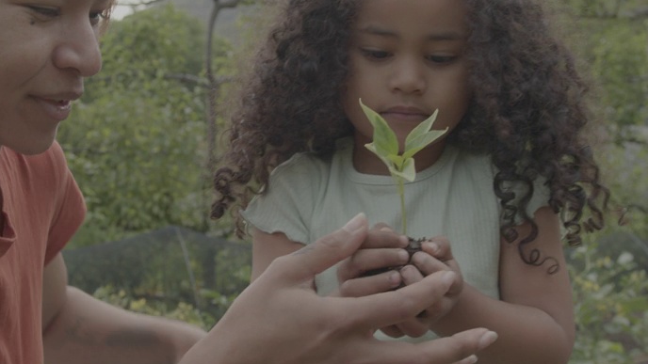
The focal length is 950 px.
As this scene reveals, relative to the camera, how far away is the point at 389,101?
1.54 m

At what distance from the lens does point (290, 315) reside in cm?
116

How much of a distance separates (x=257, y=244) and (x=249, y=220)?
0.04m

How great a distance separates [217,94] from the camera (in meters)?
5.27

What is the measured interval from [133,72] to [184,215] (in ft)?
3.04

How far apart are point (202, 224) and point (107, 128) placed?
0.81 meters

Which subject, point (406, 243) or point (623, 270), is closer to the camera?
point (406, 243)

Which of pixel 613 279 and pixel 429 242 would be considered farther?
pixel 613 279

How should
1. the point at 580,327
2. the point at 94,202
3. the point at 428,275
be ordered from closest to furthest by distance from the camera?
the point at 428,275 → the point at 580,327 → the point at 94,202

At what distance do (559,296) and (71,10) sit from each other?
2.87ft

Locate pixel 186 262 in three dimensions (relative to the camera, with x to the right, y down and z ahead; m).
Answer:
(-0.68, 0.40, 4.63)

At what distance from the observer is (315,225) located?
5.22ft

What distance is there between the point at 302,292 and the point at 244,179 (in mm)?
555

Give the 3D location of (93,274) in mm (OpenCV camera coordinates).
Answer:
(-1093, 438, 4458)

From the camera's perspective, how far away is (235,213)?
1824 mm

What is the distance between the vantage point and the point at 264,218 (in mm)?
1601

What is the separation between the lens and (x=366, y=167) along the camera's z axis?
166 centimetres

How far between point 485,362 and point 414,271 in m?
0.29

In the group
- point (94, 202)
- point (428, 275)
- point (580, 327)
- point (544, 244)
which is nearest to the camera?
point (428, 275)

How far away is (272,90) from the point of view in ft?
5.60

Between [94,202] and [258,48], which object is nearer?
[258,48]

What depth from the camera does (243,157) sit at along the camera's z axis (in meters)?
1.70

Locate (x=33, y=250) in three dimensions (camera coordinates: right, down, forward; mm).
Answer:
(-520, 123, 1675)
